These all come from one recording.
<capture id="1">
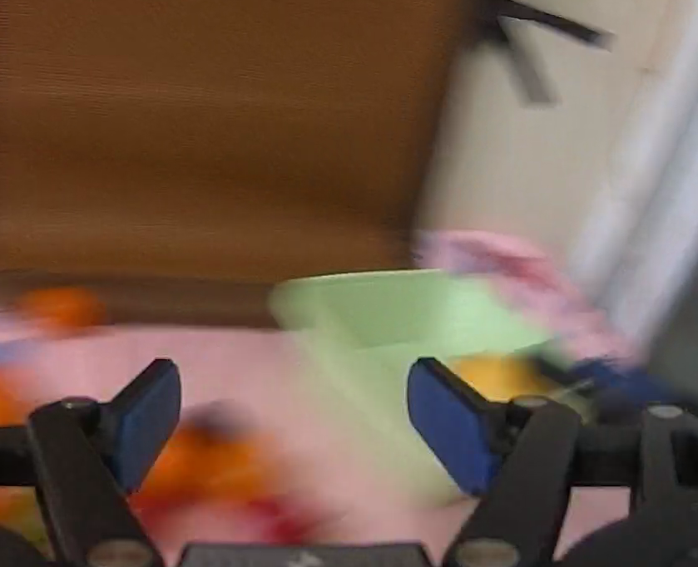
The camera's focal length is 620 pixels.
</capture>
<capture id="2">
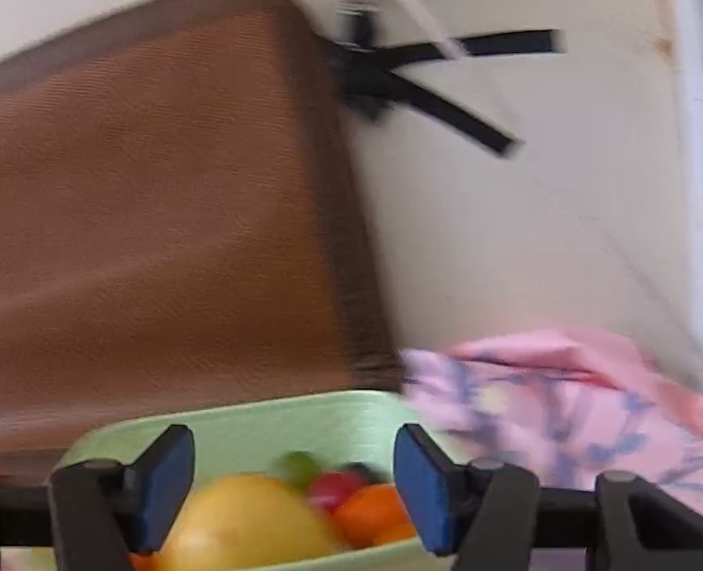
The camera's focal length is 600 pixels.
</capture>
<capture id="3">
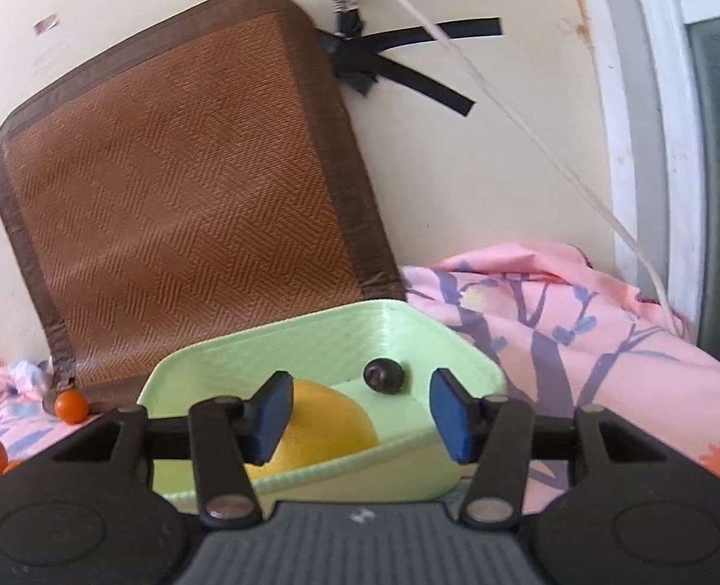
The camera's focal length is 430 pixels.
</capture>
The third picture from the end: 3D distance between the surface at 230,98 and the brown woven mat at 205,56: 36 millimeters
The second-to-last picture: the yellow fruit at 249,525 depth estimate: 191 millimeters
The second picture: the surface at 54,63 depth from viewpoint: 394 millimeters
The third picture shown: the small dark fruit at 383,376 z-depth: 272 millimeters
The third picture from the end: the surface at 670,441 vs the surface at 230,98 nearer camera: The surface at 670,441
